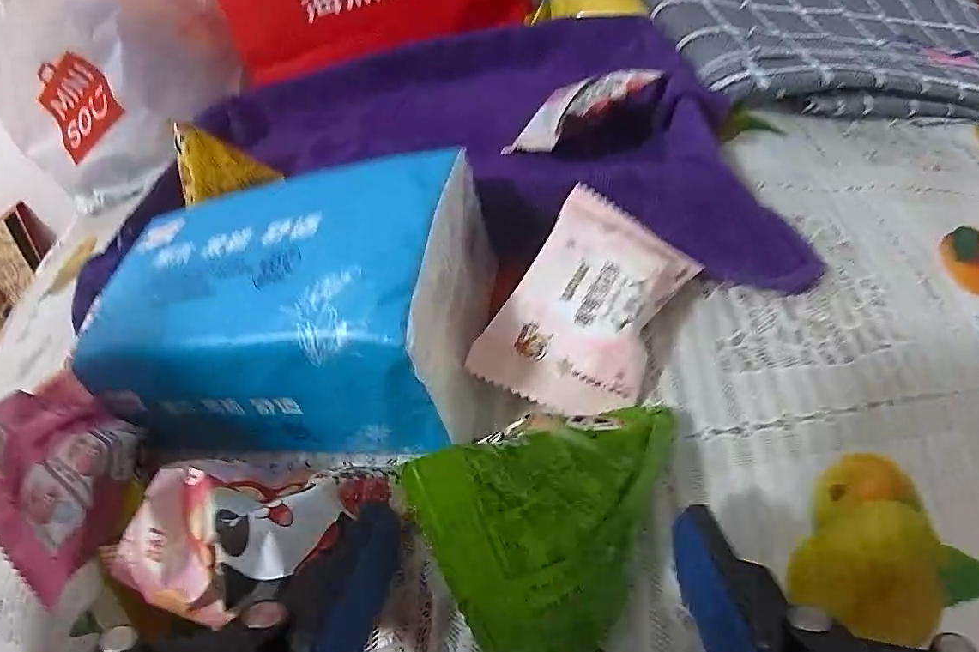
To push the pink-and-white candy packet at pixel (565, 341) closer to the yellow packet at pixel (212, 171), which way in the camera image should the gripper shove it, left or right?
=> Left.
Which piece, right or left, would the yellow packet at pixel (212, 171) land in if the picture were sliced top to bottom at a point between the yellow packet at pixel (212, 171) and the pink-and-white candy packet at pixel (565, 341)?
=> Left.
